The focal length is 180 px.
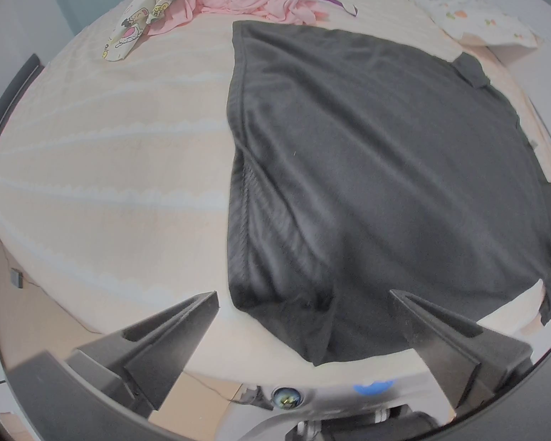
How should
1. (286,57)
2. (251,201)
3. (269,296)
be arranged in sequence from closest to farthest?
(269,296)
(251,201)
(286,57)

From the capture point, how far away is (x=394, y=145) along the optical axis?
143 mm

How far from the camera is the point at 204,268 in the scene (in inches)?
5.12

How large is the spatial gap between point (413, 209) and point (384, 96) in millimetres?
135

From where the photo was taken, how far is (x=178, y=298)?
12.6cm

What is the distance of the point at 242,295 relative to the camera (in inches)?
4.70

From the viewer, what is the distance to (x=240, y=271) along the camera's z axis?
0.413ft

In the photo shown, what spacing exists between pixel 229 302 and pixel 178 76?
0.260m

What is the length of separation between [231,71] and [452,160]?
0.909 ft

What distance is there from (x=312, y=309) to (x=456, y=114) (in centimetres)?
30.8

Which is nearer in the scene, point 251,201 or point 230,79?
point 251,201

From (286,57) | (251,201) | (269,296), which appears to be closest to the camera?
(269,296)

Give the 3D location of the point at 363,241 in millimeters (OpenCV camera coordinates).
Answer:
(63, 16, 125)

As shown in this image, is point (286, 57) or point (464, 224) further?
point (286, 57)

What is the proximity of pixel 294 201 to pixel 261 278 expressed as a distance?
0.060m

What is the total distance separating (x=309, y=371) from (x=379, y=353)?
2.13 inches

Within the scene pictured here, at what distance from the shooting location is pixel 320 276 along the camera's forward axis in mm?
121

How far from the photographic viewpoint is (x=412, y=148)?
0.143m

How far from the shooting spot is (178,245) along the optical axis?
0.442ft

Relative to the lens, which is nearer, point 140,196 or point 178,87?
point 140,196

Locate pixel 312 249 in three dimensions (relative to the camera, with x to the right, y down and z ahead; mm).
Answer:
(25, 21, 127)

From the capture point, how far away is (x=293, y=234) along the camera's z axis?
13.1 centimetres

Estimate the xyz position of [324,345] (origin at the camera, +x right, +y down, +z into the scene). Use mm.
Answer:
(31, 86, 110)
